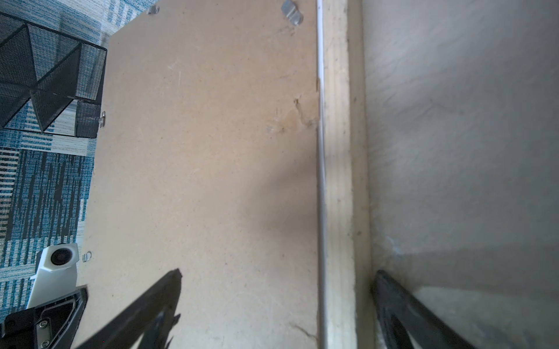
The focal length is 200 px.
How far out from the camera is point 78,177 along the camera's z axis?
0.675 m

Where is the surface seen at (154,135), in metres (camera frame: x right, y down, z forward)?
(-0.122, -0.034, 0.195)

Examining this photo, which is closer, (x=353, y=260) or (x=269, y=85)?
(x=353, y=260)

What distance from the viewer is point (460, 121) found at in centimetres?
8.0

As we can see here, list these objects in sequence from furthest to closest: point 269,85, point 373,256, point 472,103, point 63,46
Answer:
point 63,46
point 269,85
point 373,256
point 472,103

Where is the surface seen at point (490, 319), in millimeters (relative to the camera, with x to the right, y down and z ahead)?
(77, 50, 70)

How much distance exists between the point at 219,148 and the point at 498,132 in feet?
0.477

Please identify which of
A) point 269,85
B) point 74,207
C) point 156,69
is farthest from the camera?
point 74,207

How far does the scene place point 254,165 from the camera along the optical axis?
5.10 inches

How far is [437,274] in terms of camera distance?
0.082 meters

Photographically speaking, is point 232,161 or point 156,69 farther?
point 156,69

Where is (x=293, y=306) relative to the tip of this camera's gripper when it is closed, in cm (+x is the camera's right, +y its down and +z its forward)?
(1.0, 1.8, 1.3)

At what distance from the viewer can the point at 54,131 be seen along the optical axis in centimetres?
64.8

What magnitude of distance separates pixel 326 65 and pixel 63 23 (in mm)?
623

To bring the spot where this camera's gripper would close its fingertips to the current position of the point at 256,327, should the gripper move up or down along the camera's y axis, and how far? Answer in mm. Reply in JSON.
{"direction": "down", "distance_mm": 36}

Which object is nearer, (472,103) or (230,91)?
(472,103)

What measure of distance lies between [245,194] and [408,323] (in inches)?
3.86

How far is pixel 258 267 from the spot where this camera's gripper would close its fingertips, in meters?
0.027

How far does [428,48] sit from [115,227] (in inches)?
11.63

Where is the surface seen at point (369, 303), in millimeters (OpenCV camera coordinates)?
(43, 57, 91)

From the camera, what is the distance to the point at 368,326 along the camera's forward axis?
88 millimetres

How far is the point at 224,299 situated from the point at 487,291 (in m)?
0.132

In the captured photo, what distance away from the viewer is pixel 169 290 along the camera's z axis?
0.085 metres

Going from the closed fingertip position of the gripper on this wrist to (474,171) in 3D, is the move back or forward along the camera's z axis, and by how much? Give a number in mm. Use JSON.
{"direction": "back", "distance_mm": 18}

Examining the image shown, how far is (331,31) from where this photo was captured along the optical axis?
0.334 ft

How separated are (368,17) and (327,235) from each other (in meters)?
0.114

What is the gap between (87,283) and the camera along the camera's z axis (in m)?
0.232
